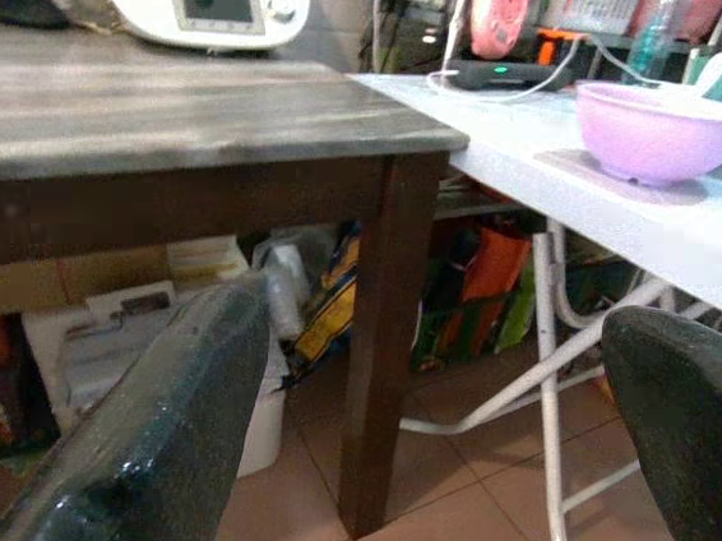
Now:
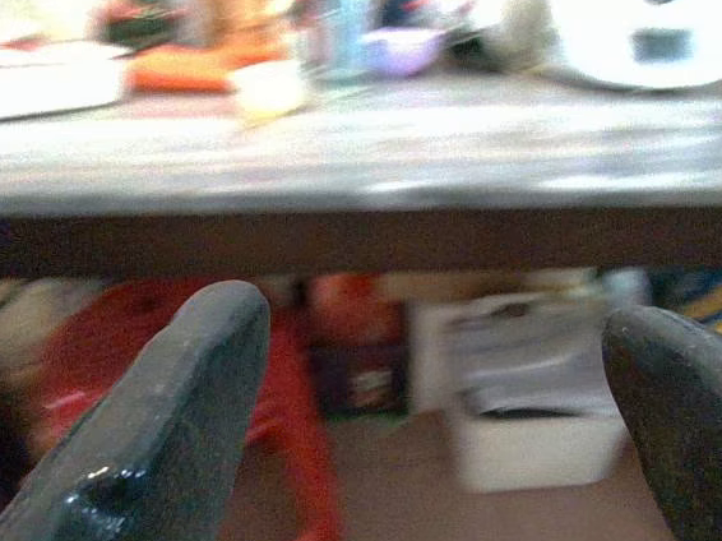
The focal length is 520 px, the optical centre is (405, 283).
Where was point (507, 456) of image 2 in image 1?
hidden
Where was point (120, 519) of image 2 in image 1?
on the gripper
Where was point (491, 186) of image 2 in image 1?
out of view
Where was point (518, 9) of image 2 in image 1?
out of view
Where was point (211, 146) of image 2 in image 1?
out of view
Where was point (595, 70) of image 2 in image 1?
[150, 27]
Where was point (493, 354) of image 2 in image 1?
[114, 358]
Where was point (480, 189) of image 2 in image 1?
out of view
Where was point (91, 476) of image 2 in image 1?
on the gripper
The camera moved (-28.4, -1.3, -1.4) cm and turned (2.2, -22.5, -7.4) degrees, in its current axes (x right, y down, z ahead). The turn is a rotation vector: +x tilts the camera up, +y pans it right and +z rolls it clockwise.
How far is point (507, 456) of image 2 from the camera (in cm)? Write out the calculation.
In image 1: hidden, so can't triangulate
Depth by eye ≈ 93.1 cm
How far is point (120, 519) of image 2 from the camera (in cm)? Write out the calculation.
In image 1: it moves with the camera, so can't triangulate
Depth by eye ≈ 5.5 cm
